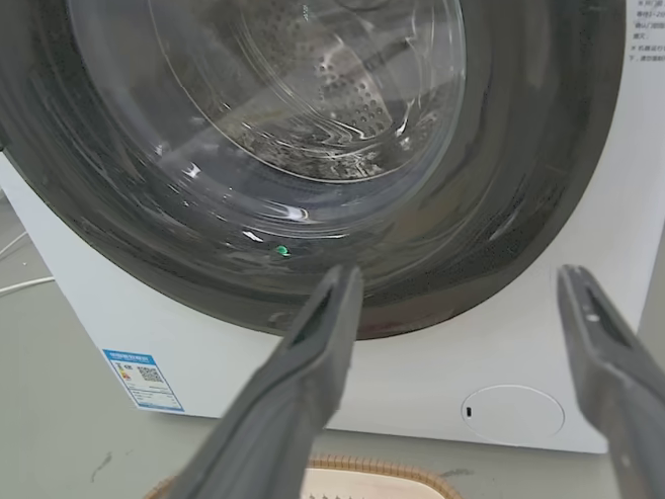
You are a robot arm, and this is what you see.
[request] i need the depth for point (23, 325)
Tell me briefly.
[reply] I'd say 1011 mm.
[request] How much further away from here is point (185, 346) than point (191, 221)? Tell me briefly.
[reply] 138 mm, approximately.
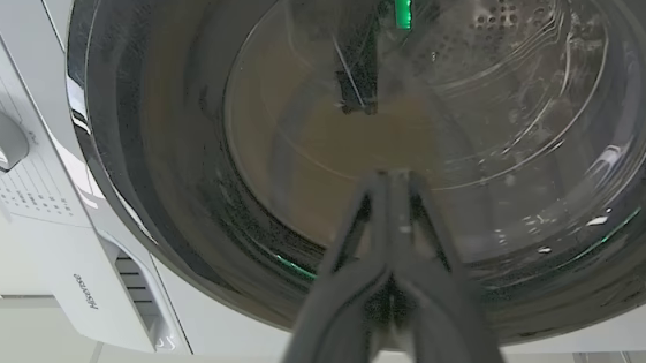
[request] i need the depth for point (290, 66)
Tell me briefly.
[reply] I'd say 393 mm.
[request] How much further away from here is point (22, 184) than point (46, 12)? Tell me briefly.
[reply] 108 mm, approximately.
